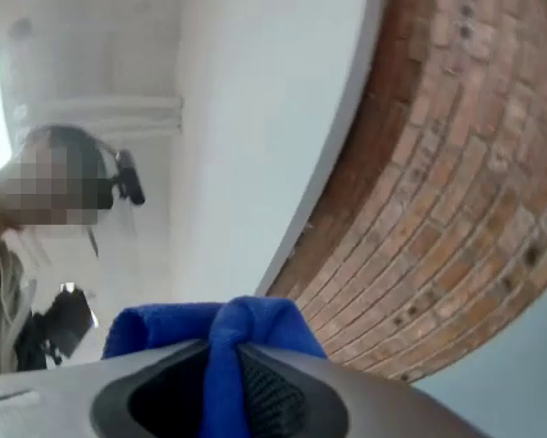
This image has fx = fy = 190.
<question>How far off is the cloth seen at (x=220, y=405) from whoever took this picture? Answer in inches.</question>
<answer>2.7 in</answer>
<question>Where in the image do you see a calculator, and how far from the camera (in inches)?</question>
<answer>I don't see the calculator anywhere in the frame.</answer>
